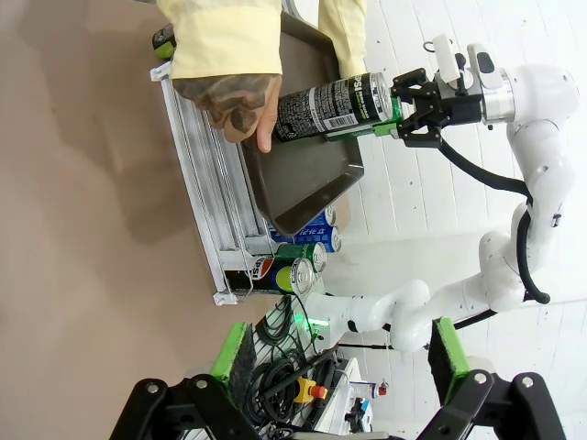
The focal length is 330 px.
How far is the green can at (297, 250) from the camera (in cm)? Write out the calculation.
Physical span: about 7.8 cm
Edges: (281, 244), (325, 260)
Span in pixels = sqrt((325 - 281)^2 + (260 - 244)^2) = 47 px
Depth = focal length * physical span / span in pixels = 330 * 7.8 / 47 = 54.8 cm
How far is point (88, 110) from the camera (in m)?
0.337
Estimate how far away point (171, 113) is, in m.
0.451
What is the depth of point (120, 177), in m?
0.380
